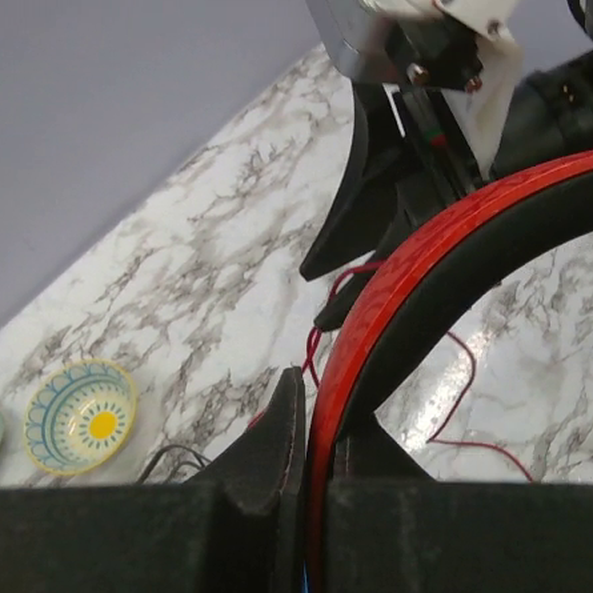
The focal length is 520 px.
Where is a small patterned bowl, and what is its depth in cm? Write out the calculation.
Position in the image: (80, 415)
Opposite edges: (42, 387), (118, 447)
Apparent span = √((118 − 42)² + (447 − 387)²) = 97 px
True span ≈ 10.5 cm
Depth = focal length × true span ÷ apparent span = 520 × 10.5 ÷ 97 = 56.3 cm
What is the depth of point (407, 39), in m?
0.140
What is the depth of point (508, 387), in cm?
57.8
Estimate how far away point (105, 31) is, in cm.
58.3
